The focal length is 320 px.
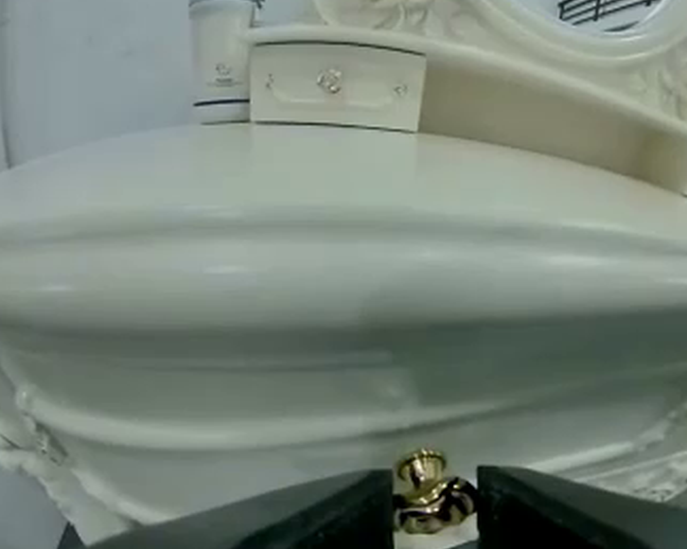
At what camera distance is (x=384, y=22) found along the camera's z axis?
0.351 metres

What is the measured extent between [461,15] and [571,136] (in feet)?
0.720

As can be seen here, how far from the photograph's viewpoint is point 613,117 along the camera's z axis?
0.307 m

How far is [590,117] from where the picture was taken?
32.4cm

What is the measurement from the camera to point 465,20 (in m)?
0.336

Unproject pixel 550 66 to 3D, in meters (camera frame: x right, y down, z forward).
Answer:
(0.259, -0.296, 0.338)

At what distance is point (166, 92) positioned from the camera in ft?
1.494

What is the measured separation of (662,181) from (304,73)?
1.633 ft

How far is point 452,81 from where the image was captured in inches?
12.33

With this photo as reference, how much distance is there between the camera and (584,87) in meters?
0.261

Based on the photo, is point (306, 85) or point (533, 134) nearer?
point (306, 85)

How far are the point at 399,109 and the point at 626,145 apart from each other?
0.351 m

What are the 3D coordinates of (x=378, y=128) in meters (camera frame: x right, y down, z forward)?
(0.030, -0.149, 0.313)

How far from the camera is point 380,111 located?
303mm

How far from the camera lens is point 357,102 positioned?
300 millimetres

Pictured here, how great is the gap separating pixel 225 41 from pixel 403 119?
23.4 cm

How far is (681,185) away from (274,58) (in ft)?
1.747

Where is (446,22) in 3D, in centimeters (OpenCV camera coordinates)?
(11.0, -32.7, 34.2)

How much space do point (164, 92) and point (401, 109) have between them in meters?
0.383
